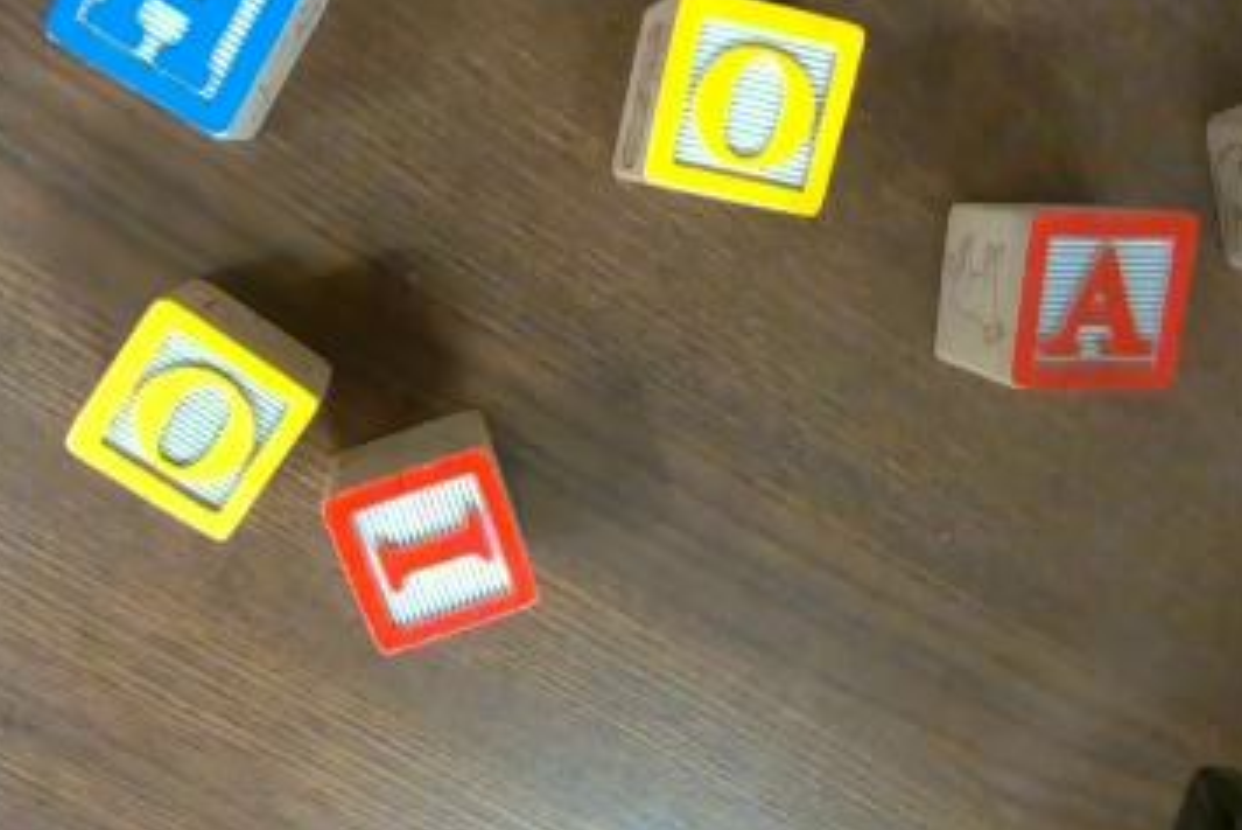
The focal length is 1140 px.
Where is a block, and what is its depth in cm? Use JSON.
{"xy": [739, 78], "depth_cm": 17.7}
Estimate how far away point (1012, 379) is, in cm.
19.3
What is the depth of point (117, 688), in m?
0.23
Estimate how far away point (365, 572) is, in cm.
19.2
